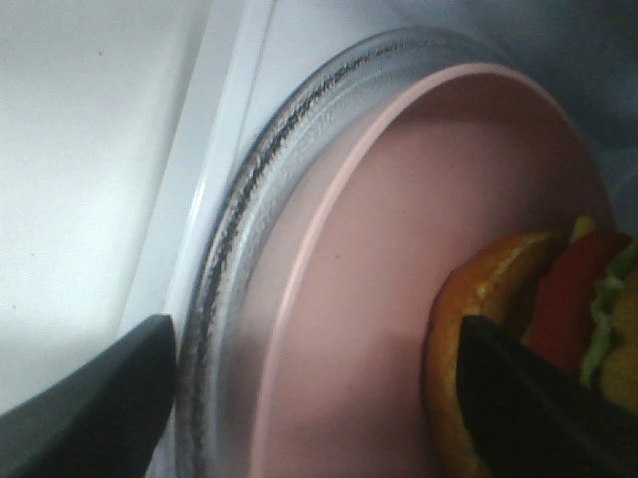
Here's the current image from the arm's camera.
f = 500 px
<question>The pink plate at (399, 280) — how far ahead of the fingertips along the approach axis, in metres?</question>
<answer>0.059 metres</answer>
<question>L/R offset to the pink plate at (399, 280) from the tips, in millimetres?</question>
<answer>right 30 millimetres</answer>
